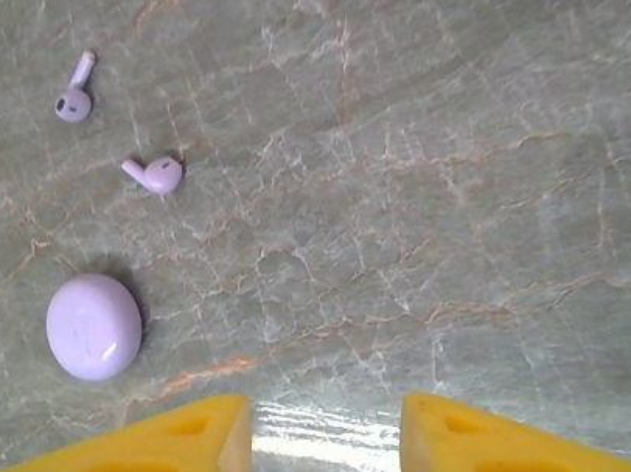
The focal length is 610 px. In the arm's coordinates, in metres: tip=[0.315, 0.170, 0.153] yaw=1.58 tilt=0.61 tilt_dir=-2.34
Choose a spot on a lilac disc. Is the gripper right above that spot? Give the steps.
Lilac disc: pixel (94, 317)
Going straight down, the gripper lands at: (494, 277)
Gap right in the image ~ -0.170 m
Gap up in the image ~ -0.028 m
Image right, in the arm's axes = (cos(yaw), sin(yaw)) = (cos(1.58), sin(1.58)) = (-0.009, 1.000)
Image up, in the arm's axes = (-sin(yaw), cos(yaw)) = (-1.000, -0.009)
Move = gap right * image right + gap up * image up = -0.170 * (-0.009, 1.000) + (-0.028) * (-1.000, -0.009) = (0.030, -0.170) m
Target = tip + move = (0.315, 0.170) + (0.030, -0.170) = (0.345, 0.000) m
Distance to move = sqrt(0.030**2 + (-0.170)**2) = 0.173 m
Lined up (within 0.02 m)? 0.173 >= 0.02, so no
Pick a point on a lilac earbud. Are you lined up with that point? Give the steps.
Lilac earbud: pixel (163, 174)
Going straight down, the gripper lands at: (494, 277)
Gap right in the image ~ -0.138 m
Gap up in the image ~ 0.035 m
Image right, in the arm's axes = (cos(yaw), sin(yaw)) = (cos(1.58), sin(1.58)) = (-0.009, 1.000)
Image up, in the arm's axes = (-sin(yaw), cos(yaw)) = (-1.000, -0.009)
Move = gap right * image right + gap up * image up = -0.138 * (-0.009, 1.000) + 0.035 * (-1.000, -0.009) = (-0.034, -0.138) m
Target = tip + move = (0.315, 0.170) + (-0.034, -0.138) = (0.281, 0.032) m
Distance to move = sqrt((-0.034)**2 + (-0.138)**2) = 0.142 m
Lined up (within 0.02 m)? 0.142 >= 0.02, so no
